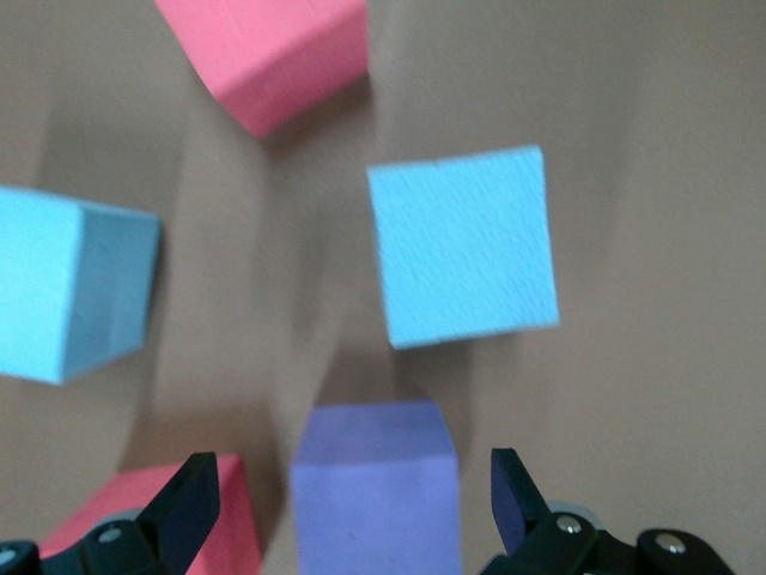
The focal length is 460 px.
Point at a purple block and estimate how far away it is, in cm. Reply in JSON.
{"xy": [374, 470], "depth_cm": 15.8}
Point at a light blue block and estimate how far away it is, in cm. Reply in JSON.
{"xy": [463, 242], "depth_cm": 15.5}
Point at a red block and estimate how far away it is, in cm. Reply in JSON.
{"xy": [269, 59], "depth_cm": 15.2}
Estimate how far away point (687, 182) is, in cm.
21.5
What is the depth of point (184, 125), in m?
0.206
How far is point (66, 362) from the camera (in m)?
0.162
